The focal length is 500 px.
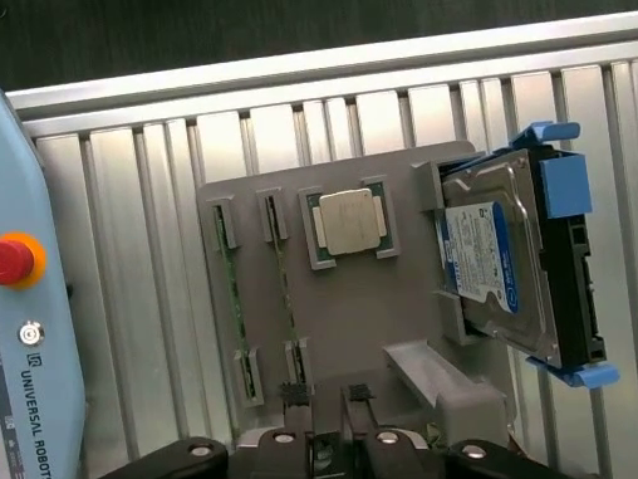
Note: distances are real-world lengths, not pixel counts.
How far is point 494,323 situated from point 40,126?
1.116 feet

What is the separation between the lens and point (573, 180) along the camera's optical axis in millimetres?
218

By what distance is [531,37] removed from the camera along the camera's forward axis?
0.380 meters

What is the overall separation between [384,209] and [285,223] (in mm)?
72

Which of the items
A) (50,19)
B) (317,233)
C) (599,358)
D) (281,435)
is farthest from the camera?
(50,19)

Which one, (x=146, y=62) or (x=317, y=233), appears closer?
(x=317, y=233)

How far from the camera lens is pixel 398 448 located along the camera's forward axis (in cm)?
10.3

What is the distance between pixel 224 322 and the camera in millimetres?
365

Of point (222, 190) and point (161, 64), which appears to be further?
point (161, 64)

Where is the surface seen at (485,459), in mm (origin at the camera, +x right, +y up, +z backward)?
(33, -44, -98)

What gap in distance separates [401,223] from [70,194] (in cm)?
24.5

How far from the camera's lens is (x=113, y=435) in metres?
0.362

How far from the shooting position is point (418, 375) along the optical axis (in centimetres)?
30.1

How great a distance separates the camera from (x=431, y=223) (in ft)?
1.212

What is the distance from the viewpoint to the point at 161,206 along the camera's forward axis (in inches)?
14.38

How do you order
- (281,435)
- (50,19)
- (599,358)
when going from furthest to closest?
(50,19) > (599,358) > (281,435)

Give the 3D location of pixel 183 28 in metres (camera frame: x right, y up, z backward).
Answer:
(-0.330, 0.515, -1.197)

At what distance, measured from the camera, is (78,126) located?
0.359 m

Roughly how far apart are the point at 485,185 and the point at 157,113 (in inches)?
9.39

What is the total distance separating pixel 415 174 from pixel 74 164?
251 millimetres

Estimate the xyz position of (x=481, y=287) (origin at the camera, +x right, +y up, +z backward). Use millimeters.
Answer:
(97, -28, -296)

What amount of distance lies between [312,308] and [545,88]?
9.64 inches

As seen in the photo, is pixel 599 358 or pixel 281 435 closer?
pixel 281 435
